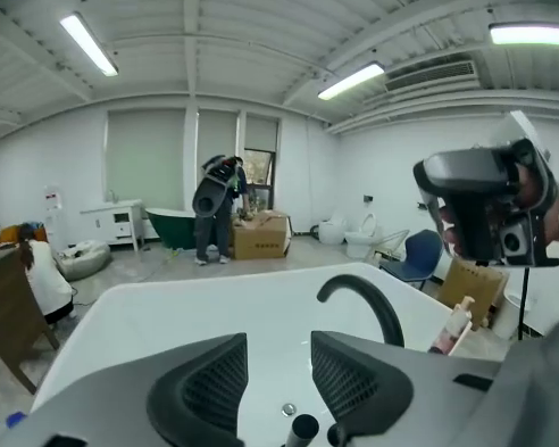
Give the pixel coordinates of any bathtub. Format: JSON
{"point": [145, 298]}
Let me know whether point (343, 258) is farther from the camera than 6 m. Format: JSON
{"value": false}
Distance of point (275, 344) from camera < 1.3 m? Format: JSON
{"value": true}
